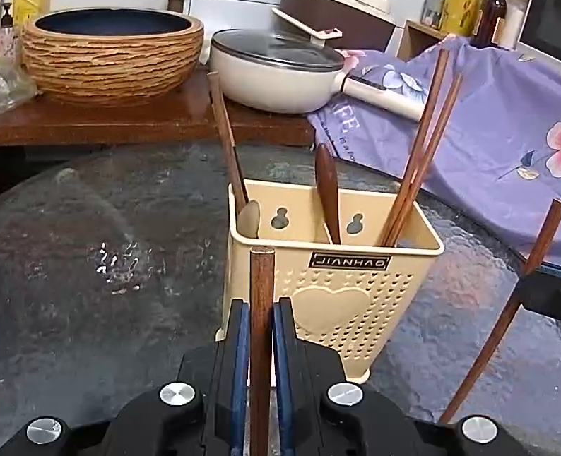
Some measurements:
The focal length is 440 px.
What depth would a depth sensor at the camera report for the brown chopstick at pixel x=261, y=395? Report lengths in cm. Approx. 12.8 cm.
Quick sanity check: the surface at x=44, y=211 more than 60 cm out from the camera? True or false? False.
How far is the surface at x=1, y=51 from where the picture was taken? Report lengths in cm. Approx. 71.8 cm.
how far is it the brown chopstick at pixel x=261, y=395 to the surface at x=130, y=238
Report lengths in cm. Approx. 38.5 cm.
Could you check which is nearer to the camera, the surface at x=180, y=100 or the surface at x=22, y=344? The surface at x=22, y=344.
I'd like the distance from the camera to the surface at x=138, y=125. Report lengths in cm. Approx. 71.3 cm.
60 cm: is the surface at x=172, y=113 farther than that from the camera? True or false? True.
